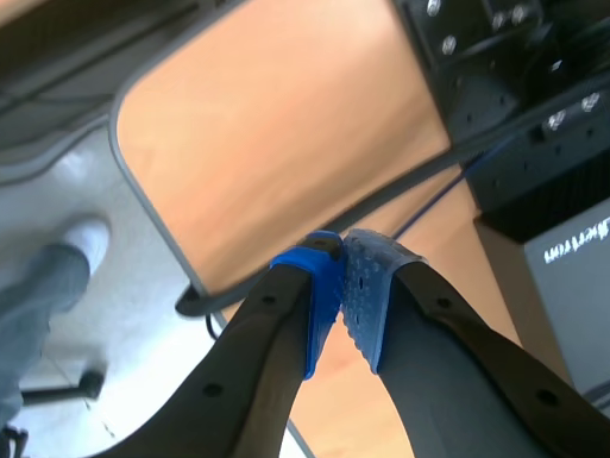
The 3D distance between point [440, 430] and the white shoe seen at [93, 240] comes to 42.3 inches.
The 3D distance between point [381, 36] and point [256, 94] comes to 4.1 inches.
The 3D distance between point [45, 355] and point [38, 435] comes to 9.2 inches.
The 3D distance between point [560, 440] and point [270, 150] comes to 12.9 inches.
